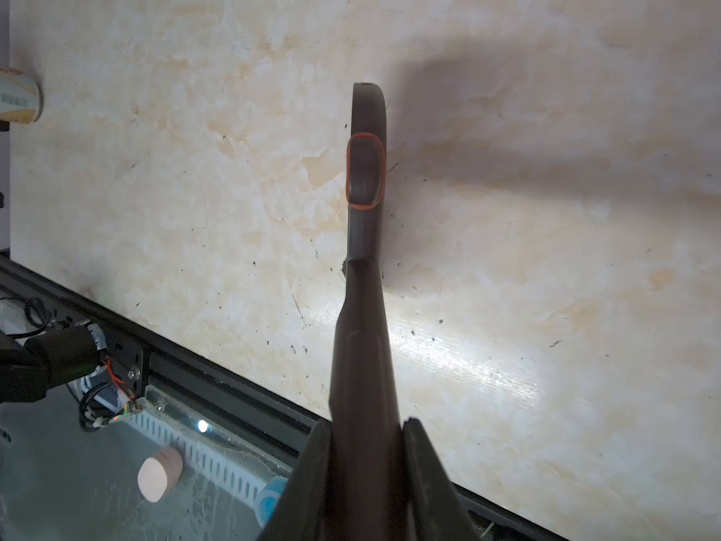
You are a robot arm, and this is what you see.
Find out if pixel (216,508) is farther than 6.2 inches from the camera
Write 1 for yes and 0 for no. 1
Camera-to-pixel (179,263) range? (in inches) 14.8 inches
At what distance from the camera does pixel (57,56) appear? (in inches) 16.6 inches
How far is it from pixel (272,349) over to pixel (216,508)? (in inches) 8.1 inches
